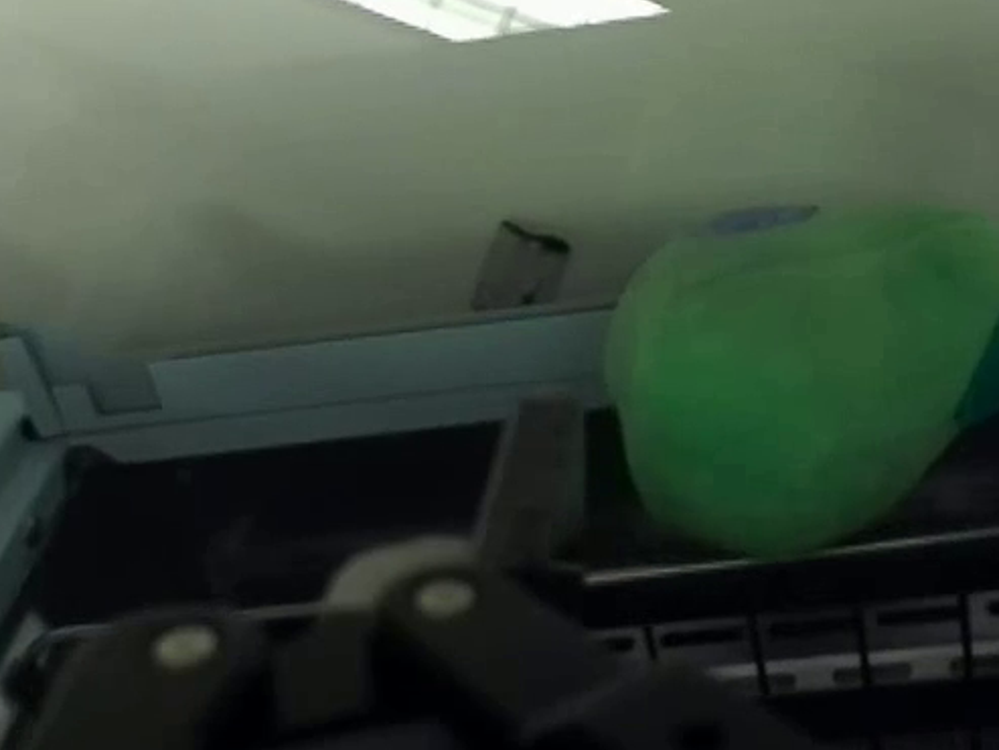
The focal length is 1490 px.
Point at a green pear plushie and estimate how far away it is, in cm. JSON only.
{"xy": [803, 386], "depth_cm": 25.6}
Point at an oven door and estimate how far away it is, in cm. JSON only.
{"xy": [355, 171], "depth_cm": 34.4}
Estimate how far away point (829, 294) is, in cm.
25.8
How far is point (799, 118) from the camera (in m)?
0.333
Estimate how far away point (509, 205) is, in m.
0.348
